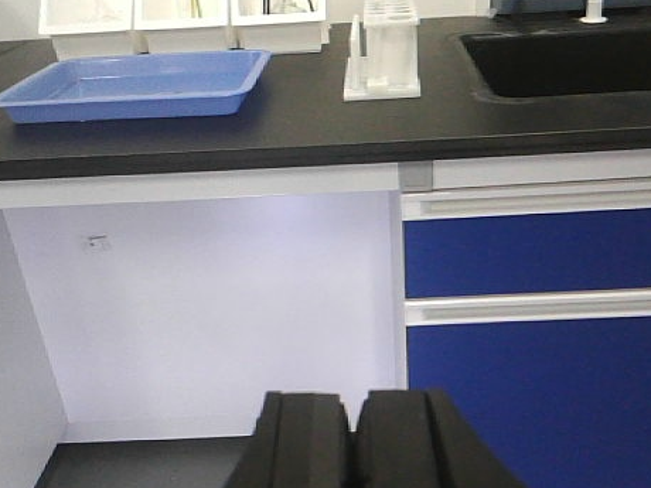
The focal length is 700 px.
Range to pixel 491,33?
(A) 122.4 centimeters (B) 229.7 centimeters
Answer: A
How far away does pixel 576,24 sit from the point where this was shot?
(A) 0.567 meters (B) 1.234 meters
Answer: B
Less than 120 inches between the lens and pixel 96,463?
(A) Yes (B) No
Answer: A
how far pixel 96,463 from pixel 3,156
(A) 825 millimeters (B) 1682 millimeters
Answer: A
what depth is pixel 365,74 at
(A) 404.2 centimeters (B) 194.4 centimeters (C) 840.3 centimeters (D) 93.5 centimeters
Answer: D
